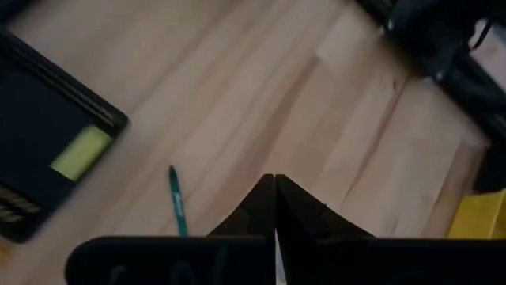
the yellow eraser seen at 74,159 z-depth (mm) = 226
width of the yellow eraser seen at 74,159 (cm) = 3
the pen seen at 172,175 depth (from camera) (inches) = 10
